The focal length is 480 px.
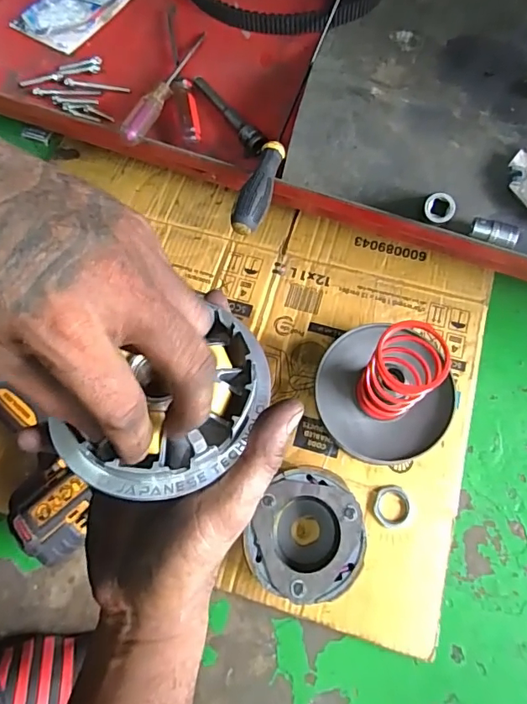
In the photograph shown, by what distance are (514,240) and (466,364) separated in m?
0.170

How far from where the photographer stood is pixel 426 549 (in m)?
0.487

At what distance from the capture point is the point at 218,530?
239 mm

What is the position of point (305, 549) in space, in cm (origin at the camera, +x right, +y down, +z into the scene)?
(4.4, 19.2, 50.0)

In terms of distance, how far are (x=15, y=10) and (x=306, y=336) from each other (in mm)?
543

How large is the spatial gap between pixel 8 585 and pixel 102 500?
0.344 meters

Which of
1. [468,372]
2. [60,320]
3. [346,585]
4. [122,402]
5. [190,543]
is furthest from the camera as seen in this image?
[468,372]

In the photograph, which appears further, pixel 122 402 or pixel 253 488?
pixel 253 488

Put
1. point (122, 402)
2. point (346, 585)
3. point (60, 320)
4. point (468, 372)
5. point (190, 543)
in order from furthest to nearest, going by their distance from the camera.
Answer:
point (468, 372), point (346, 585), point (190, 543), point (122, 402), point (60, 320)

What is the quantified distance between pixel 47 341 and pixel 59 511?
0.341 meters

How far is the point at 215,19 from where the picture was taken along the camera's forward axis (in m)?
0.544

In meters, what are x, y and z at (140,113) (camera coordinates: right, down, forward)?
(-0.121, -0.237, 0.462)

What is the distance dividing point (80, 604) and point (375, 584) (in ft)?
0.954

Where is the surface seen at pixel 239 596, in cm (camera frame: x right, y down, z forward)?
(-2.0, 23.1, 49.6)

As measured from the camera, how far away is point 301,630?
49.3cm

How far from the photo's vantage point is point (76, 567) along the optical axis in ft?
1.742

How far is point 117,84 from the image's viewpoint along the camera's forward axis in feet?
1.729

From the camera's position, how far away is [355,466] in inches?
20.39

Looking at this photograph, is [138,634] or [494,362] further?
[494,362]

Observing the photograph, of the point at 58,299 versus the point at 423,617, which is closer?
the point at 58,299

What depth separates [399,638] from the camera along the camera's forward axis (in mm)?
471

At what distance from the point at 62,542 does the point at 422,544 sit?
33.8cm

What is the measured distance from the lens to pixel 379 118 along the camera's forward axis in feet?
1.427
